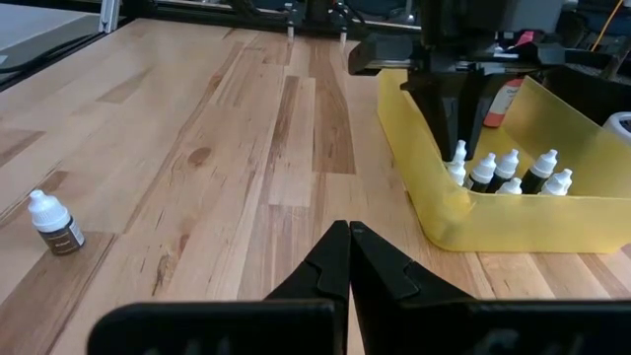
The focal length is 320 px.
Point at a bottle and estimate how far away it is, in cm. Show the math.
Position in the image: (53, 221)
Opposite edges: (32, 191), (74, 251)
Size in pixels = sqrt((74 - 32)^2 + (251 - 191)^2) = 73 px
Real size ≈ 4.6 cm
Depth = focal length * real size / size in pixels = 320 * 4.6 / 73 = 20.2 cm
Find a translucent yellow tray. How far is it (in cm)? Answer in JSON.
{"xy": [471, 221], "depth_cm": 22.6}
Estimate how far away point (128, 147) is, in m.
0.311
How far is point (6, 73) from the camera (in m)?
0.401
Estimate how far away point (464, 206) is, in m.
0.220
